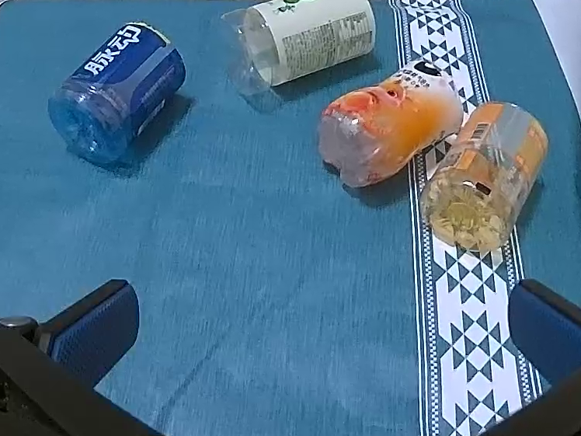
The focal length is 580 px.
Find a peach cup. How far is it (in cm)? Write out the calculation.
Location: (384, 126)
Edge pixels: (326, 163), (451, 79)
Apparent span = sqrt((451 - 326)^2 + (163 - 79)^2) = 151 px
Real span: about 9.9 cm
Distance from the camera = focal length * real span / apparent span = 580 * 9.9 / 151 = 38.0 cm
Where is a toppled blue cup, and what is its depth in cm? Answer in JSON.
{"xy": [118, 104], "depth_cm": 35.9}
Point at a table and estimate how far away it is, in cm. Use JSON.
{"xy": [233, 277], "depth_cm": 33.9}
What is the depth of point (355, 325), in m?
0.320
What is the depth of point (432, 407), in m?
0.288
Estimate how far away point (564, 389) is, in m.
0.067
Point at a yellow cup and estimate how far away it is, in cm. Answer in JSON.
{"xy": [485, 176], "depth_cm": 31.8}
